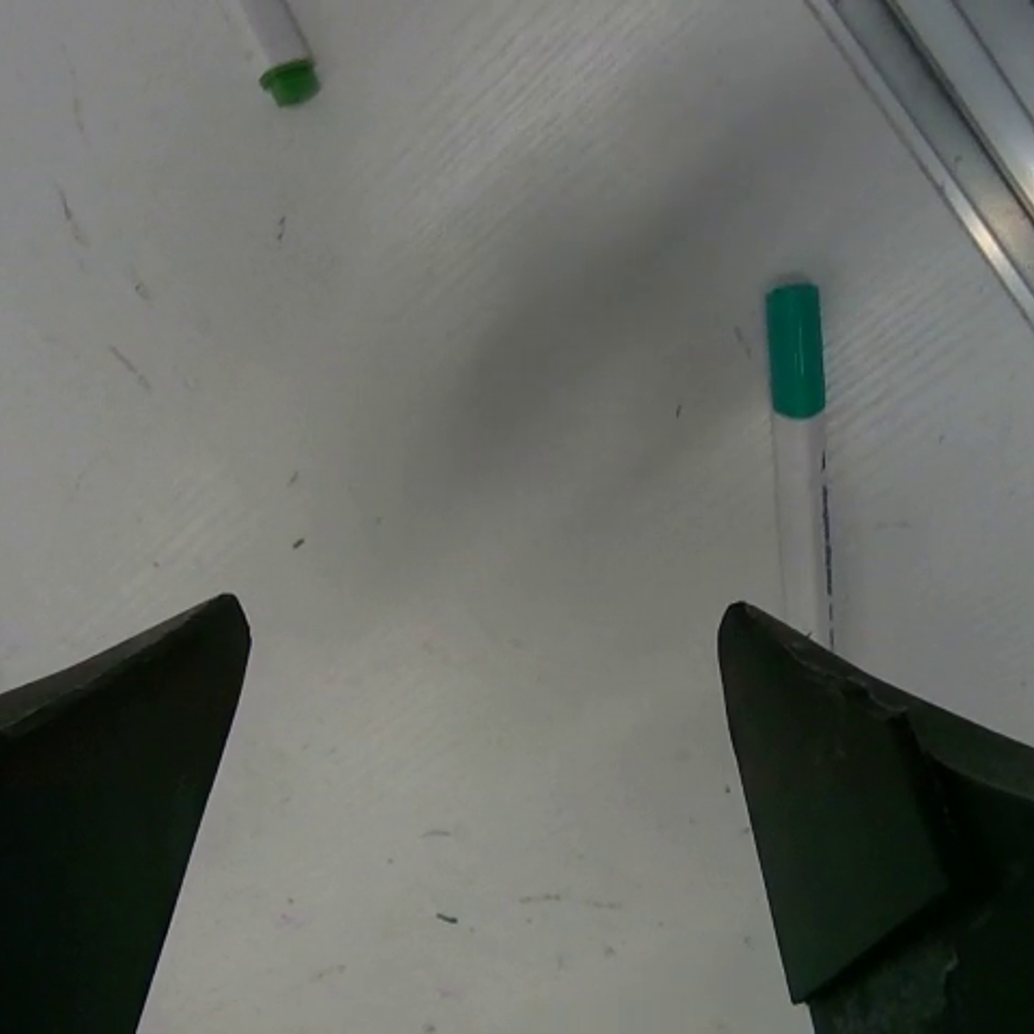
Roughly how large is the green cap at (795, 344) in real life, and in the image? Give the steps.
Actual span ≈ 3.3 cm
Edges: (791, 283), (800, 418)
Apparent span = sqrt((800 - 791)^2 + (418 - 283)^2) = 135 px
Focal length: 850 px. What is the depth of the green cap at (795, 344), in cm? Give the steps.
Depth = focal length * actual span / apparent span = 850 * 3.3 / 135 = 20.8 cm
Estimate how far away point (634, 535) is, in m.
0.240
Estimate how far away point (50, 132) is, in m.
0.214
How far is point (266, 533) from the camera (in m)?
0.259
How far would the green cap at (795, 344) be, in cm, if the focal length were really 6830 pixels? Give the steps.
Depth = focal length * actual span / apparent span = 6830 * 3.3 / 135 = 167.0 cm
